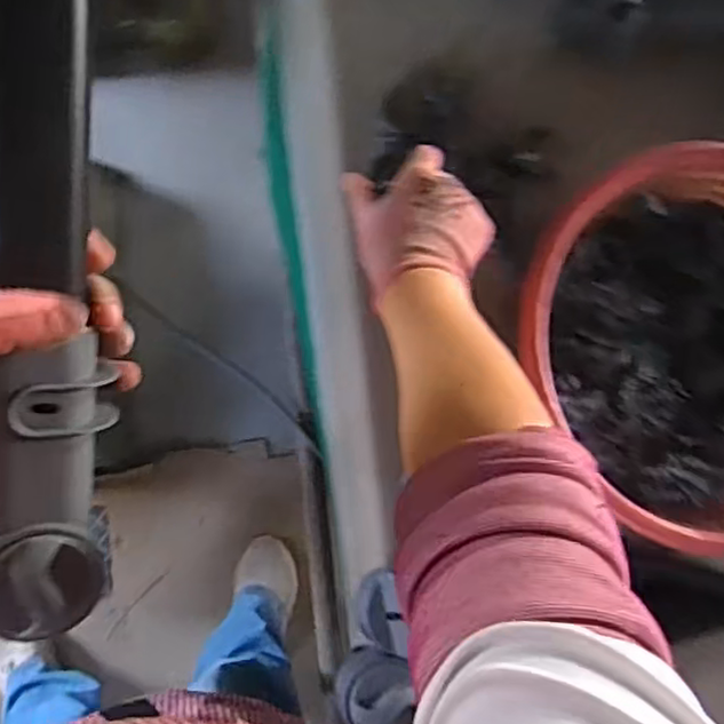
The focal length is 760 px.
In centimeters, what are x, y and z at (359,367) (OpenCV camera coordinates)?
(-0.7, 0.6, 64.4)

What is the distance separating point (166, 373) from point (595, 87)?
2.989 feet

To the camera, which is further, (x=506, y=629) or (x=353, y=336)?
(x=353, y=336)

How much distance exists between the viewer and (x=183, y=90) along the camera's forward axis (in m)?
1.45

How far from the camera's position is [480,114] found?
0.70 meters

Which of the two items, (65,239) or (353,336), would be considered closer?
(65,239)

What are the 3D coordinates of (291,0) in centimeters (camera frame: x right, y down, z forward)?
(-7.7, -35.9, 76.2)

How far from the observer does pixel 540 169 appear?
2.239ft

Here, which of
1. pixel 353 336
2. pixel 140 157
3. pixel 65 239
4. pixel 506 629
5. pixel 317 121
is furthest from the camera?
pixel 140 157

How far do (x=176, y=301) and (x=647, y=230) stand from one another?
87.5 cm

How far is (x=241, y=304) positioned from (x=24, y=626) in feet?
3.34

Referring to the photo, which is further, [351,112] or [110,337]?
[351,112]

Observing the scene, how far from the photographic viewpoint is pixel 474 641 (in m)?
0.29

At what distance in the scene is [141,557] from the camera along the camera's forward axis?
1.28 metres

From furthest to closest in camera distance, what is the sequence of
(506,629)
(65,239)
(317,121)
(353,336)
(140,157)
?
(140,157) > (317,121) > (353,336) > (65,239) > (506,629)

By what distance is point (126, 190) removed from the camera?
1274 mm

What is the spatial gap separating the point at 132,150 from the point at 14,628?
1.29m

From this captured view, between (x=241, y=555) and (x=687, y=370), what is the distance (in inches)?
36.73

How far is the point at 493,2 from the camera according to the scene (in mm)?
705

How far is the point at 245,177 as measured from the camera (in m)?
1.50

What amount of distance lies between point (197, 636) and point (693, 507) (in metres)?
0.93

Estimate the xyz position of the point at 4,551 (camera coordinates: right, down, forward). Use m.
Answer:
(-0.171, 0.090, 0.339)

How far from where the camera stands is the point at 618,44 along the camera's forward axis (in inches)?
26.30
